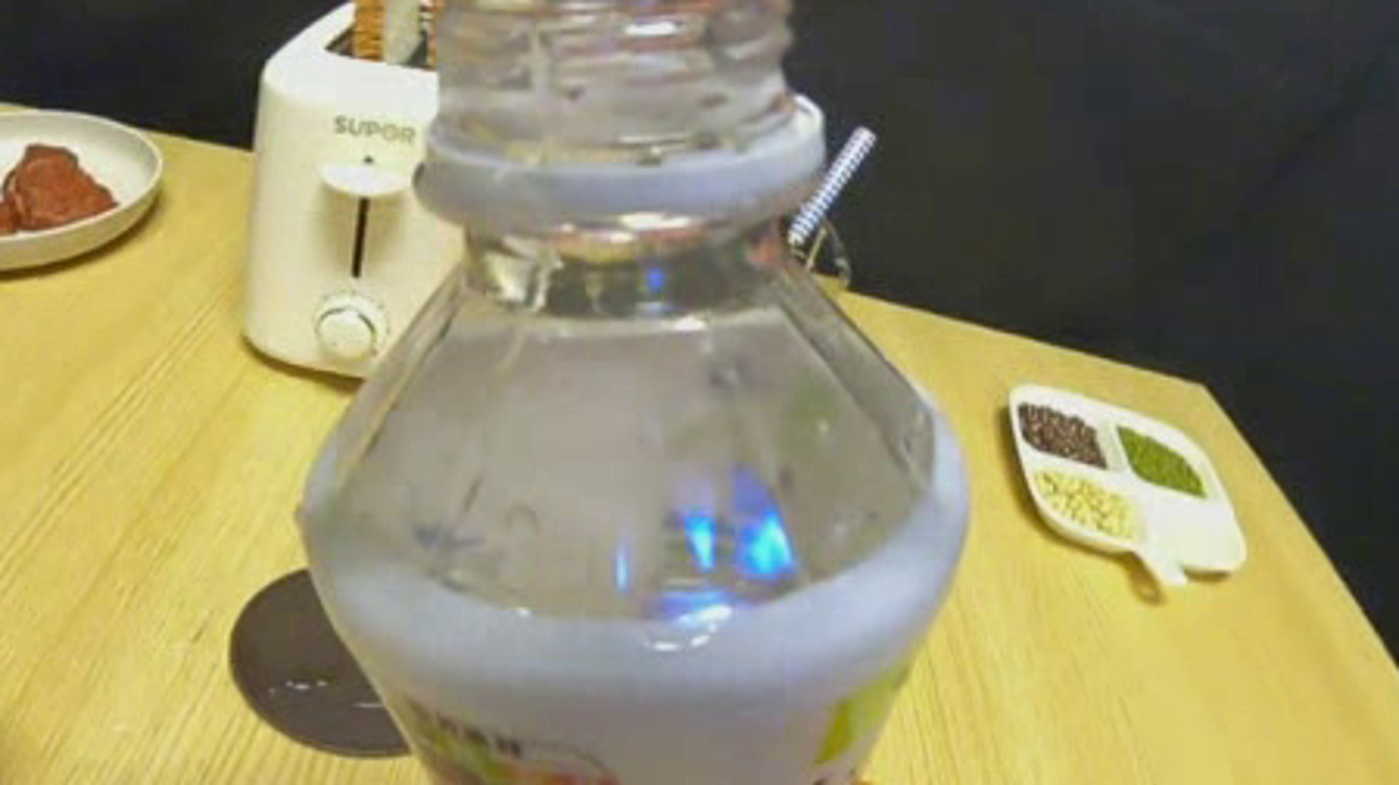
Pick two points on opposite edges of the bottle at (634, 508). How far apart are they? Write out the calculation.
Physical size ≈ 5.3 cm
Opposite edges: (342, 422), (945, 601)
Apparent size = √((945 − 342)² + (601 − 422)²) = 629 px
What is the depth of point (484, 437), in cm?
7.8
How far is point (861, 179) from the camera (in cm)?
69.5
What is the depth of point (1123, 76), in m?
0.633
